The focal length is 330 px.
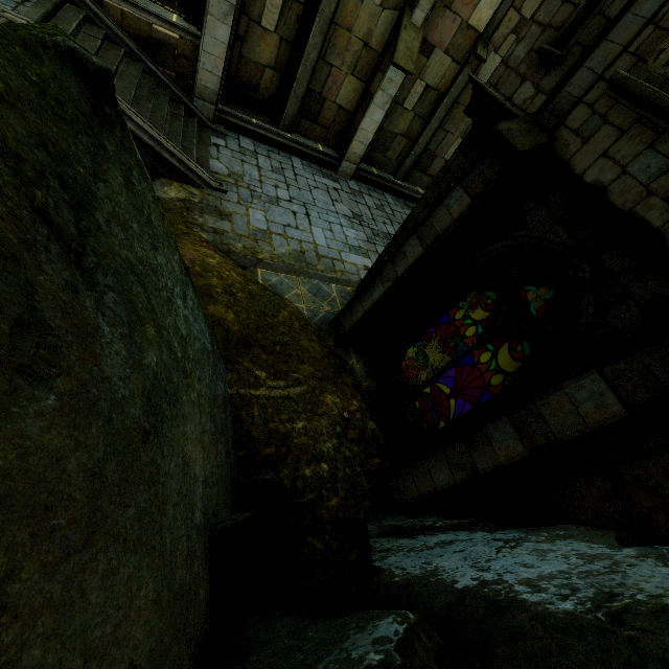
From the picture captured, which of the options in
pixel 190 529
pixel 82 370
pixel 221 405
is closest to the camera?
pixel 82 370

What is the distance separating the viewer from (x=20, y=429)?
927 millimetres

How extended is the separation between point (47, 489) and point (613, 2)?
743 cm

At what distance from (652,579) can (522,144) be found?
5.09 meters

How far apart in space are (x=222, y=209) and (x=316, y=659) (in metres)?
9.99

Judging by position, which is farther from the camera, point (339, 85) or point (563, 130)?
point (339, 85)

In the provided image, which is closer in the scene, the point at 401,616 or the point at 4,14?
the point at 401,616

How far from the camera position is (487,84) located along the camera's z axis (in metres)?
6.02

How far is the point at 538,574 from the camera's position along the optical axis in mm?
2098

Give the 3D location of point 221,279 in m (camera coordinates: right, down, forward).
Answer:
(-2.31, -1.12, 6.82)

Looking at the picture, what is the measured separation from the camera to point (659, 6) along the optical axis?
3869 mm

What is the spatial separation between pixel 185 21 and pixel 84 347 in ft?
47.0

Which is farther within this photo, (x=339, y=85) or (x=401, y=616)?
(x=339, y=85)

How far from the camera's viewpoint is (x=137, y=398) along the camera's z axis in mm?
1588

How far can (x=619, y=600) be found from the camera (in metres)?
1.61

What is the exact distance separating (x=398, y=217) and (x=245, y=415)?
12637 mm

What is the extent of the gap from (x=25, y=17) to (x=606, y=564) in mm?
12047

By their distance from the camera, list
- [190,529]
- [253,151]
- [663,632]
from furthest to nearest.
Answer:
[253,151], [190,529], [663,632]

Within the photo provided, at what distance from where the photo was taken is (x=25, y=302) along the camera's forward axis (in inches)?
40.5

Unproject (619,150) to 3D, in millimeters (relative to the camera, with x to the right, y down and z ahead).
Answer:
(3436, -2226, 4035)

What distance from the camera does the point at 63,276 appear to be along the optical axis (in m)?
1.23

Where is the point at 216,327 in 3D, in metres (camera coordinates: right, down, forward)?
(-2.03, -0.12, 5.77)

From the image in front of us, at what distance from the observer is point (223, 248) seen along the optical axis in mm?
8617
